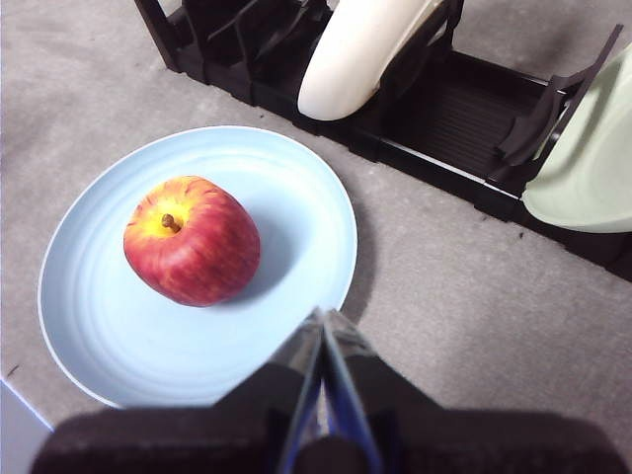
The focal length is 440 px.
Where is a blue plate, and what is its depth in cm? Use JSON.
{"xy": [134, 348], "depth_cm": 27.1}
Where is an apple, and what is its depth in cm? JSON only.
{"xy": [192, 237], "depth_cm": 22.7}
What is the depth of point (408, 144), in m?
0.326
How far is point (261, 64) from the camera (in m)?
0.364
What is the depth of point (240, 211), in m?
0.248
